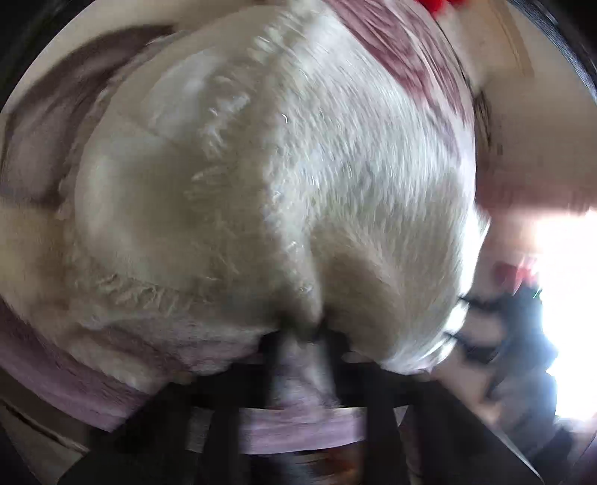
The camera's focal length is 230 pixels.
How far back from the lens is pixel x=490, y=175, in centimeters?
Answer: Depth: 117 centimeters.
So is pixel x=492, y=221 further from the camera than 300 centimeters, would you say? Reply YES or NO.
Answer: NO
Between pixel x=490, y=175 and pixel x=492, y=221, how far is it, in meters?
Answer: About 0.43 meters.
